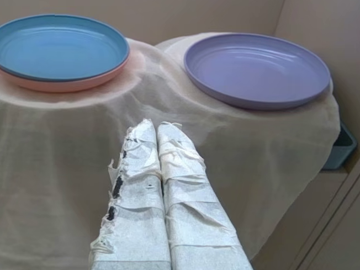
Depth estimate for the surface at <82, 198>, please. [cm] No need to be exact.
44
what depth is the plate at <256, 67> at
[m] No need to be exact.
0.56
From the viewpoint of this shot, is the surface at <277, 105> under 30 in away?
Yes
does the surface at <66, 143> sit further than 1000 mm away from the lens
No
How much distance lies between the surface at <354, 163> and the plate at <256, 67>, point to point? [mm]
188
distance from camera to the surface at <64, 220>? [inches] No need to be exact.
17
